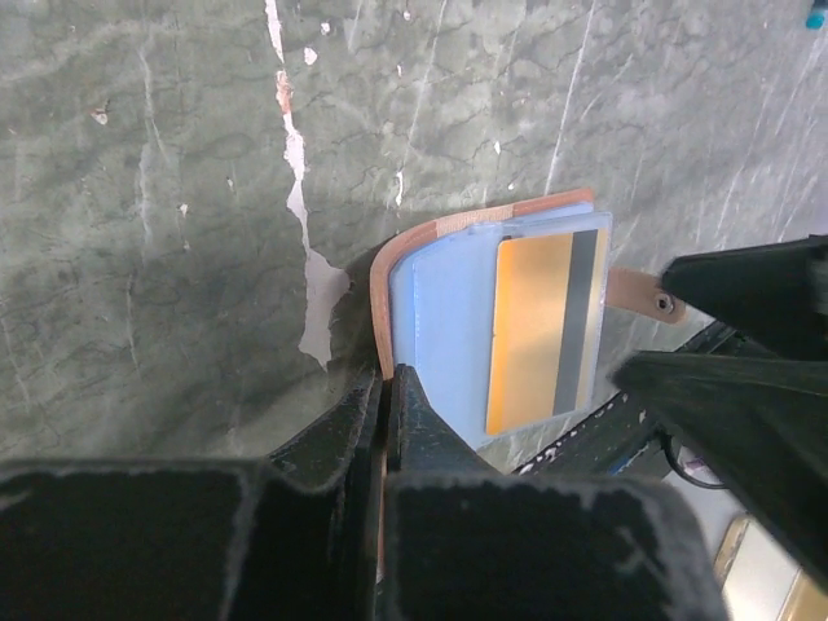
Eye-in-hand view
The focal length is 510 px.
Prompt: Still short of the card located at (538, 331) after the jaws advance 10 cm straight ahead? Answer yes or no.
Response: No.

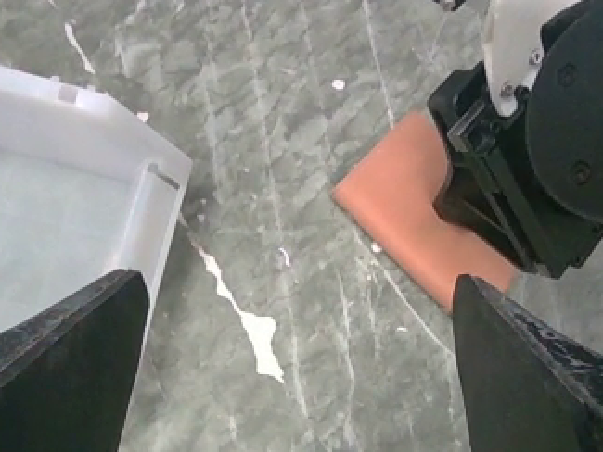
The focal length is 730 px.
Prompt: Still short of the white box located at (153, 169) after the jaws advance 22 cm straight ahead? Answer yes or no.
Response: No.

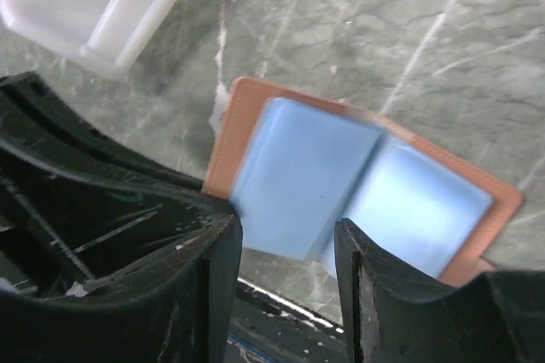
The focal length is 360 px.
Prompt: Still short of the blue pockets located at (369, 183) after the jaws advance 9 cm straight ahead? Answer yes or no.
Response: No.

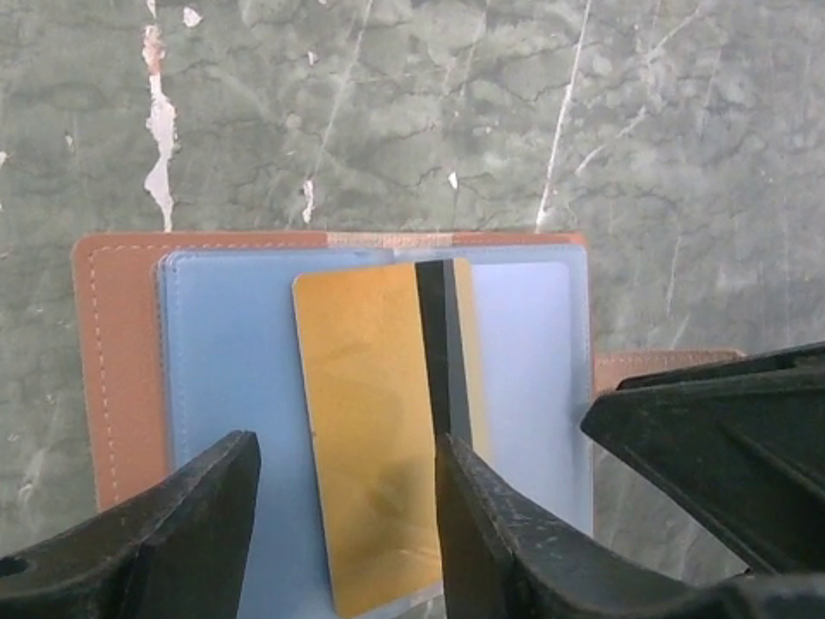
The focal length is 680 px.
Prompt: Still short of the gold credit card located at (365, 406) after the jaws advance 4 cm straight ahead? Answer yes or no.
Response: No.

